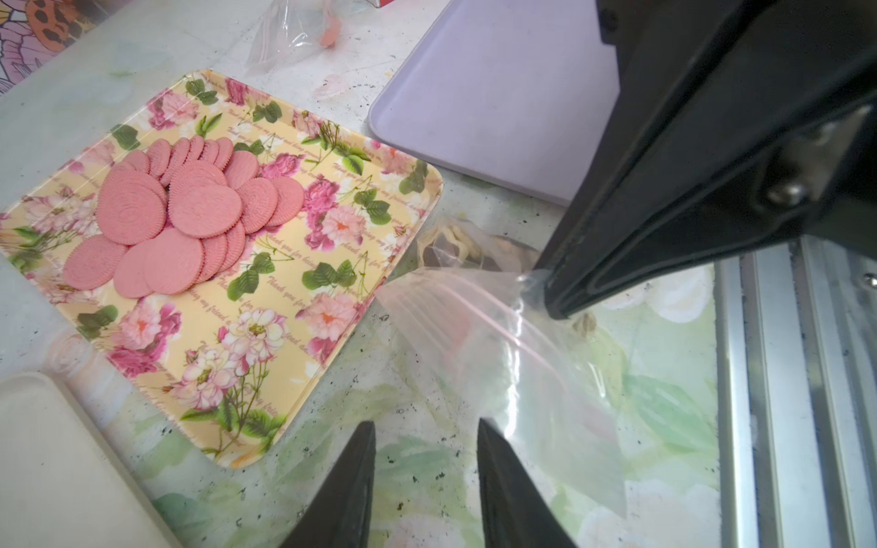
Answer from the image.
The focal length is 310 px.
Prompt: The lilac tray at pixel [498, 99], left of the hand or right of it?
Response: right

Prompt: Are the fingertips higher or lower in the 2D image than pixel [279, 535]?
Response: higher

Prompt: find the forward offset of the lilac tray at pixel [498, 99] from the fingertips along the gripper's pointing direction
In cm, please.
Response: around 25.3 centimetres

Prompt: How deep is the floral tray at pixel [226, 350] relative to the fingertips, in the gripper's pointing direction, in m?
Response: around 0.089 metres

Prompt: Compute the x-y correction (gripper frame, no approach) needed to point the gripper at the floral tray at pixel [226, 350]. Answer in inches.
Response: 5.0 inches to the left, 1.8 inches down

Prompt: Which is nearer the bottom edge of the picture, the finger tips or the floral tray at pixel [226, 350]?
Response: the finger tips

